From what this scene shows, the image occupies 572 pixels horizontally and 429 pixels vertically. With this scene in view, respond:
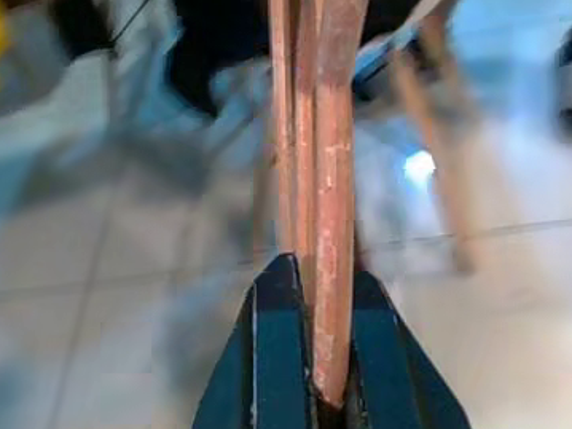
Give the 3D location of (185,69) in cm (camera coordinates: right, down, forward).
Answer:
(-13.4, -19.2, 85.2)

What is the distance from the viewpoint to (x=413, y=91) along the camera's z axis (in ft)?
2.90

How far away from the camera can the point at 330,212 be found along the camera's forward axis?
0.251 feet

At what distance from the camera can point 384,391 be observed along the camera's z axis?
0.07 m

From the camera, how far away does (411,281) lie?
1.04 meters

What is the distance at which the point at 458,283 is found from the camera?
1007 millimetres

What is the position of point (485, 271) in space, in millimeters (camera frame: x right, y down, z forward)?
(301, 87, 1006)

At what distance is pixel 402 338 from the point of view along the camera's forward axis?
3.21 inches

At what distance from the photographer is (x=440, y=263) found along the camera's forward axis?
104.0cm

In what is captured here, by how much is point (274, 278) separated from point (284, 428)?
0.03 m

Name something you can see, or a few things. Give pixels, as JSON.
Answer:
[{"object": "hanger", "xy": [325, 53]}]

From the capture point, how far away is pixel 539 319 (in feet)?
3.02
